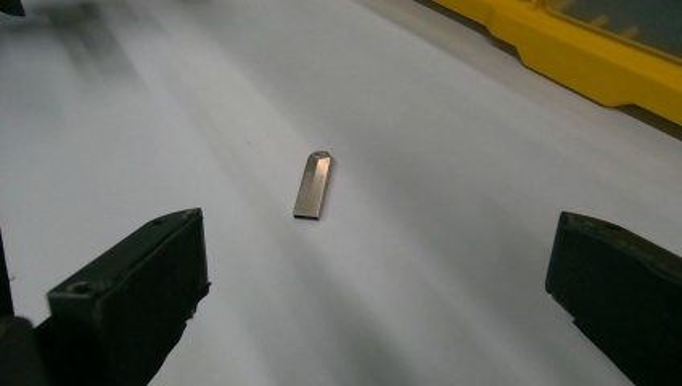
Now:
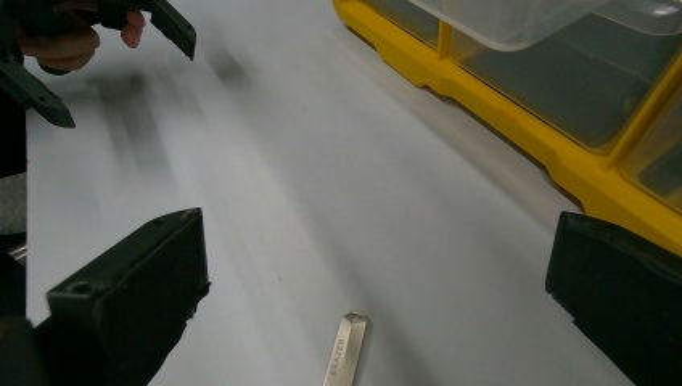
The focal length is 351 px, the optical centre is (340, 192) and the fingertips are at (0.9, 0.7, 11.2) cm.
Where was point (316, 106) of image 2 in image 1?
[274, 10]
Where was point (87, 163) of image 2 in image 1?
[46, 78]
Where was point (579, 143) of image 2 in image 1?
out of view
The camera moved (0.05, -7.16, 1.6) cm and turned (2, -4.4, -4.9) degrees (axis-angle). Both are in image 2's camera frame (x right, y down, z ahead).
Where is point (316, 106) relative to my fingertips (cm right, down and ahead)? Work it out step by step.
In image 1: (274, 10)
Lens distortion: small
Without the rotation = (274, 10) rotated by (-2, 4.4, 4.9) degrees = (317, 23)
Shift in y = 23 - 106 = -83 px
Pixels from centre = 23 - 192 = -169 px
Depth = (focal length × move down - pixels from centre × move ahead) / shift = (351 × (-7.16) - (-169) × 1.6) / (-83) = (-2513.16 - (-270.4)) / (-83) = -2242.76 / (-83) = 27.0 cm
Right of the camera = (x - centre x) × depth / focal length = (316 - 340) × 27.0 / 351 = -1.8 cm
Down from the camera = (y - centre y) × depth / focal length = (106 - 192) × 27.0 / 351 = -6.6 cm
Offset = (right, down, depth) - fingertips = (-1.8, -6.6, 27.0) - (0.9, 0.7, 11.2) = (-2.7, -7.3, 15.8) cm
Between the fingers? no
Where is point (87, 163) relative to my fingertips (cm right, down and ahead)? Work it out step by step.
In image 1: (46, 78)
Lens distortion: small
Without the rotation = (46, 78) rotated by (-2, 4.4, 4.9) degrees = (101, 76)
Shift in y = 76 - 163 = -87 px
Pixels from centre = 76 - 192 = -116 px
Depth = (focal length × move down - pixels from centre × move ahead) / shift = (351 × (-7.16) - (-116) × 1.6) / (-87) = (-2513.16 - (-185.6)) / (-87) = -2327.56 / (-87) = 26.8 cm
Right of the camera ≈ -19.5 cm
Down from the camera ≈ -2.3 cm
Offset = (right, down, depth) - fingertips = (-19.5, -2.3, 26.8) - (0.9, 0.7, 11.2) = (-20.4, -3.0, 15.6) cm
Between the fingers? no
